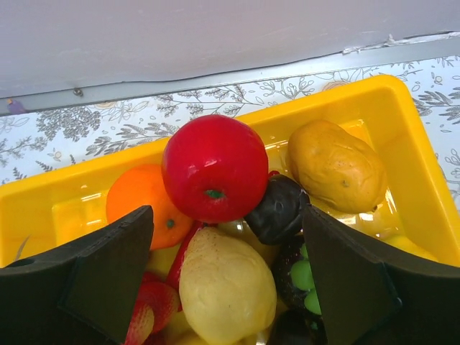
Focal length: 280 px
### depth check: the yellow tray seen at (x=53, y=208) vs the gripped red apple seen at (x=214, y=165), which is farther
The yellow tray

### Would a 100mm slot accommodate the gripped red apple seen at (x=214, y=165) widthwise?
Yes

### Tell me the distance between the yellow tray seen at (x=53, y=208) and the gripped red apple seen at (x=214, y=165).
0.220m

